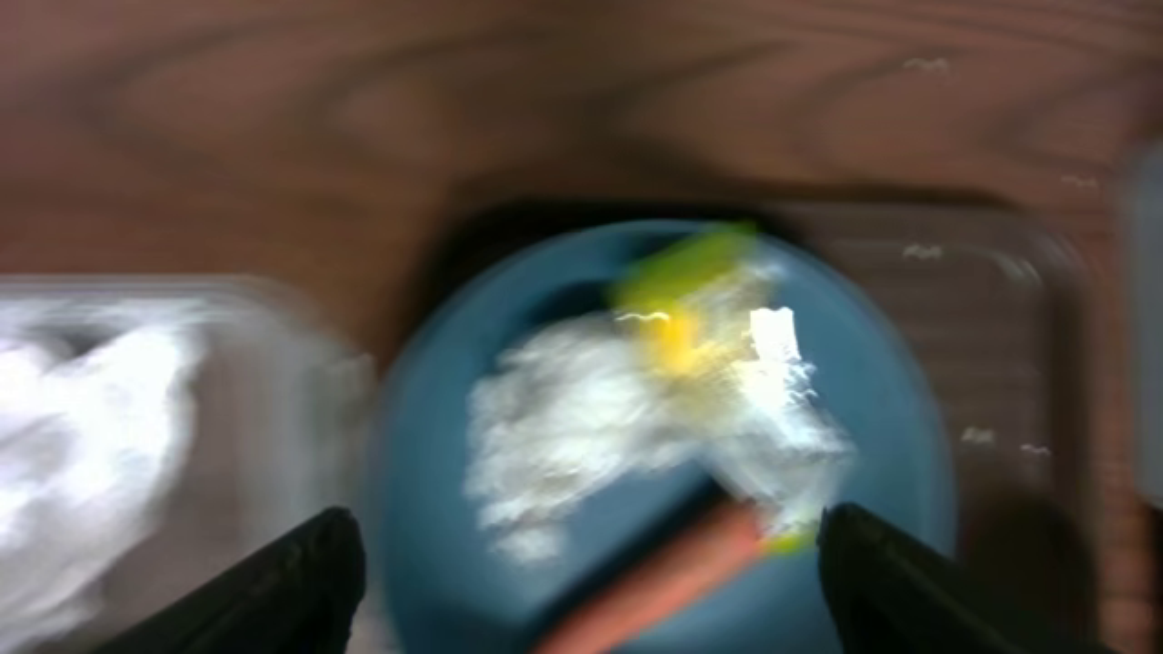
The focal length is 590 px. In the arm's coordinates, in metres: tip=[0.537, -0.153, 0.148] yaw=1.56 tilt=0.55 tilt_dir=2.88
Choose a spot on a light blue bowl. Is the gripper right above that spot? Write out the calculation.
Light blue bowl: pixel (469, 602)
Spot straight below the gripper: (532, 447)
Gap right in the picture ≈ -0.021 m
Gap up in the picture ≈ -0.063 m
Picture right, in the arm's axes = (cos(yaw), sin(yaw)) = (cos(1.56), sin(1.56)) = (0.011, 1.000)
Picture up, in the arm's axes = (-sin(yaw), cos(yaw)) = (-1.000, 0.011)
Move = gap right · picture right + gap up · picture up = -0.021 · (0.011, 1.000) + (-0.063) · (-1.000, 0.011) = (0.063, -0.022) m
Goal = tip + move = (0.537, -0.153) + (0.063, -0.022) = (0.600, -0.175) m
Distance to move = √(0.063² + (-0.022)²) = 0.067 m
Lined up (within 0.02 m)? 0.067 ≥ 0.02, so no
